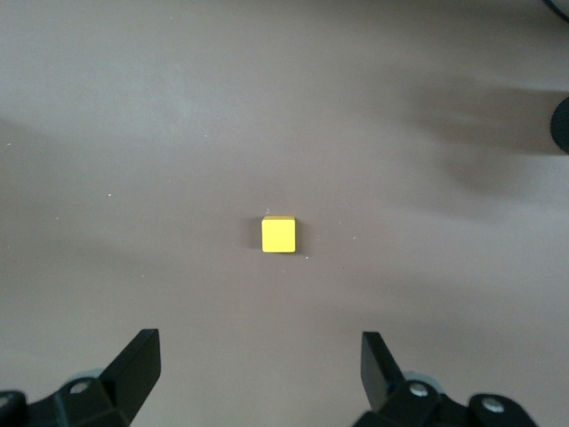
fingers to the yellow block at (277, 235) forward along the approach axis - 35.2 centimetres.
